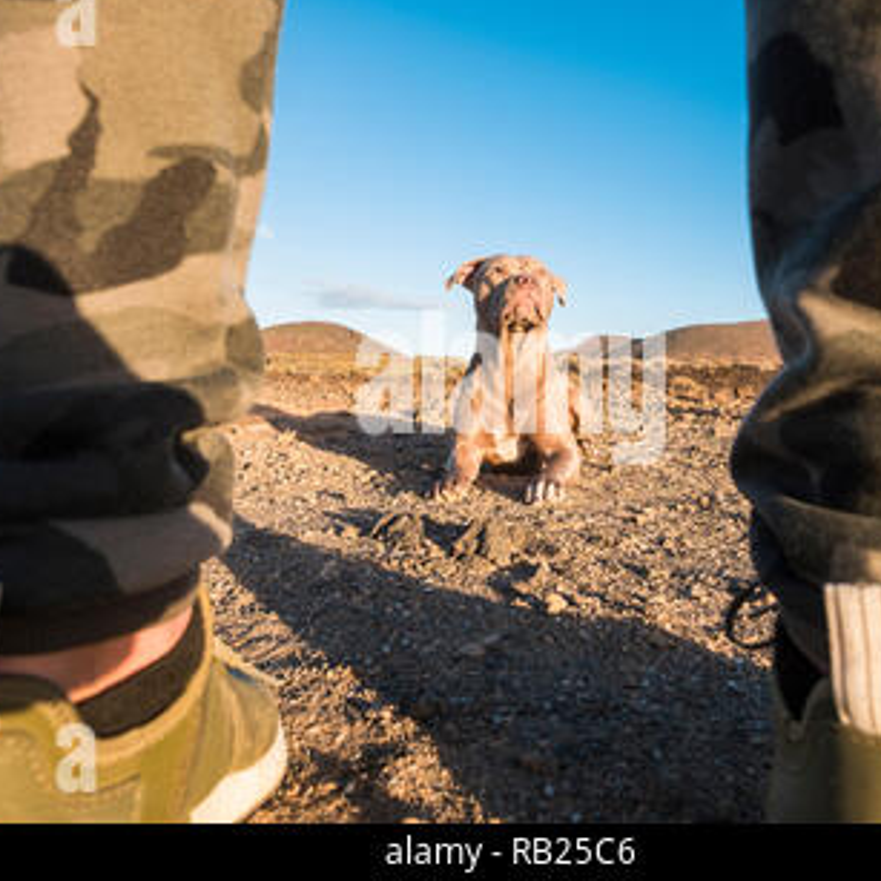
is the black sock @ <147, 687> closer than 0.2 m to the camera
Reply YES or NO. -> NO
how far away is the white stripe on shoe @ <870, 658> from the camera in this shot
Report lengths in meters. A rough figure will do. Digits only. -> 0.29
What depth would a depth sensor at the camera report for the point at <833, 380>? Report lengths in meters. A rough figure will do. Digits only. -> 0.30
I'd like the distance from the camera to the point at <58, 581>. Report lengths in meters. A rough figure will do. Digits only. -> 0.29
